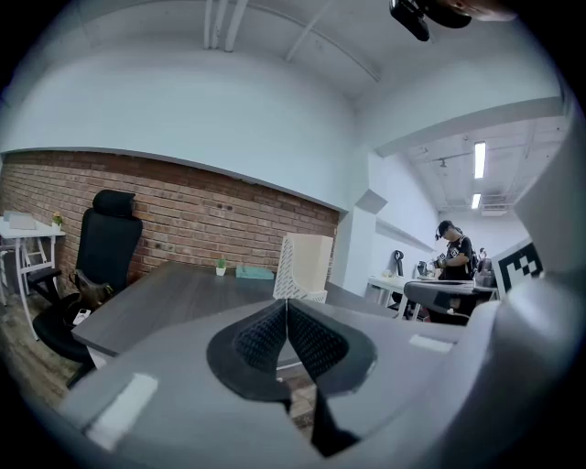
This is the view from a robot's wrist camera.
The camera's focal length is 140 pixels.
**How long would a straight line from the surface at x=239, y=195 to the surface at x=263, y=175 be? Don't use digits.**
Twenty-four centimetres.

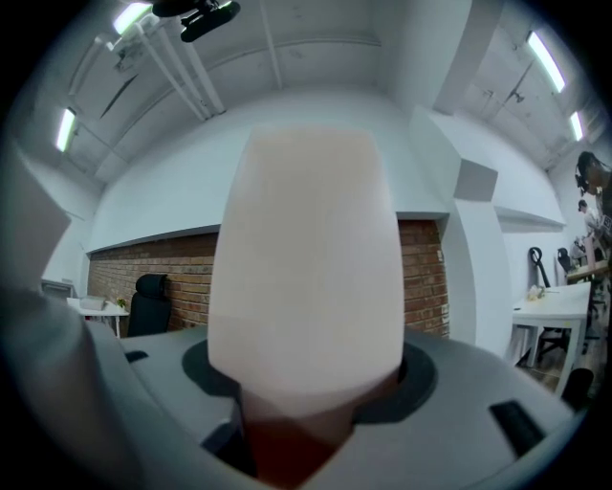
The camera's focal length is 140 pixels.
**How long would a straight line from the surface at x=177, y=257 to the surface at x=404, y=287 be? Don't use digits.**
One hundred forty-seven centimetres.

